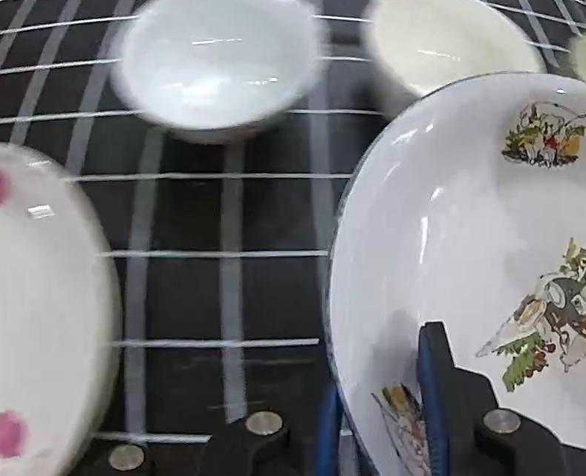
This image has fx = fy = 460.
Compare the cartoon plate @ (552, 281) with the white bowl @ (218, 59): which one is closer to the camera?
cartoon plate
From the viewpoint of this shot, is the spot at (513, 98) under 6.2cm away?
no
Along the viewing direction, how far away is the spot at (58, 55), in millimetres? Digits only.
283
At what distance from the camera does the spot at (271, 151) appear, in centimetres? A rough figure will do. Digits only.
26
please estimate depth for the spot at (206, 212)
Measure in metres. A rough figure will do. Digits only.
0.24
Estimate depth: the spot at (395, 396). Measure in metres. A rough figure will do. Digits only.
0.10
